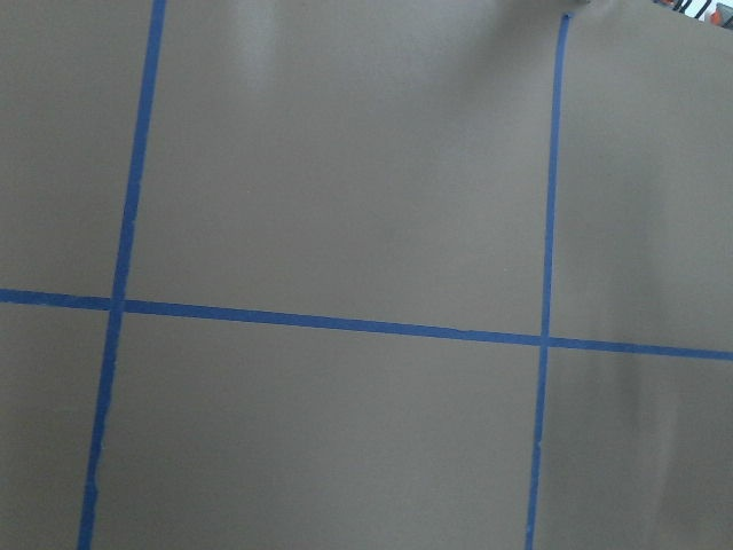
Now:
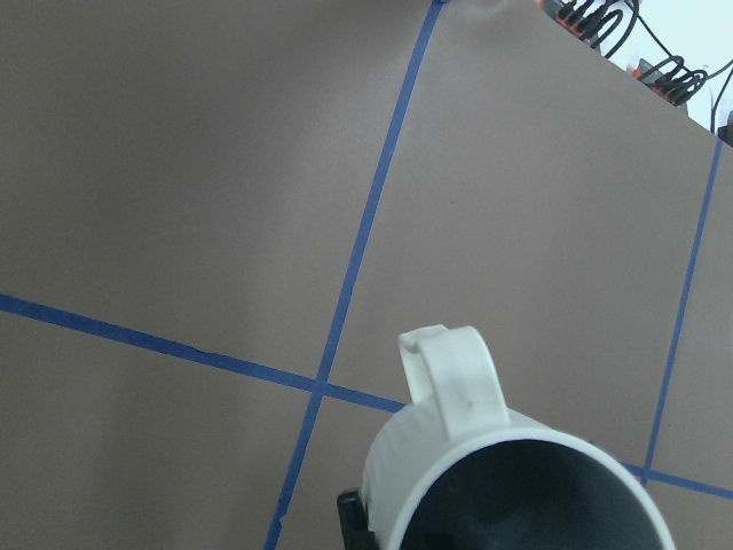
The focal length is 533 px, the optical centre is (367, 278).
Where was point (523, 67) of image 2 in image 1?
[643, 50]
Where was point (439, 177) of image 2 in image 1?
[600, 158]
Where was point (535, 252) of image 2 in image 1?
[685, 199]
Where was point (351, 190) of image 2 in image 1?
[541, 186]
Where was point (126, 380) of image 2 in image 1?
[430, 362]
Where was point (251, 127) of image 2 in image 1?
[465, 159]
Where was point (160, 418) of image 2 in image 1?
[457, 384]
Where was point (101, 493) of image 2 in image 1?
[433, 444]
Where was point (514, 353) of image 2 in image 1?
[687, 284]
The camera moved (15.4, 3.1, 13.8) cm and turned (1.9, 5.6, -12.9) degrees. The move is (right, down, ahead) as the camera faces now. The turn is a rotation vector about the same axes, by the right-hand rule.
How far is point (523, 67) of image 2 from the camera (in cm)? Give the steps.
In image 1: (643, 50)
Lens distortion: small
Without the rotation = (643, 50) rotated by (-1.9, -5.6, 12.9) degrees = (616, 138)
Disparity in x = 616 − 523 = 93 px
Pixels from centre = 616 − 367 = 249 px
Depth = (focal length × move right − pixels from centre × move ahead) / disparity = (533 × 15.4 − 249 × 13.8) / 93 = (8208.2 − 3436.2) / 93 = 4772 / 93 = 51.3 cm
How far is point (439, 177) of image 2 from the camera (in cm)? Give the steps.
In image 1: (600, 158)
Lens distortion: small
Without the rotation = (600, 158) rotated by (-1.9, -5.6, 12.9) degrees = (557, 227)
Disparity in x = 557 − 439 = 118 px
Pixels from centre = 557 − 367 = 190 px
Depth = (focal length × move right − pixels from centre × move ahead) / disparity = (533 × 15.4 − 190 × 13.8) / 118 = (8208.2 − 2622) / 118 = 5586.2 / 118 = 47.3 cm
